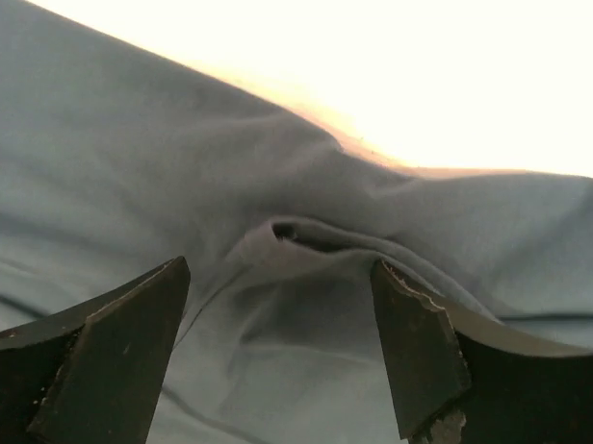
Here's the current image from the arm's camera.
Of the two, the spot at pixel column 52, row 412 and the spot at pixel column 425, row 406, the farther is the spot at pixel column 425, row 406.
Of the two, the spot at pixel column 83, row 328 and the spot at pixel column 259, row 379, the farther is the spot at pixel column 259, row 379.
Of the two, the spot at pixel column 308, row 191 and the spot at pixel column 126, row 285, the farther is the spot at pixel column 308, row 191.
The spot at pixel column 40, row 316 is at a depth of 184 millimeters.
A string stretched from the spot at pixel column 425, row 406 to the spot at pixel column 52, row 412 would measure 79 millimeters.
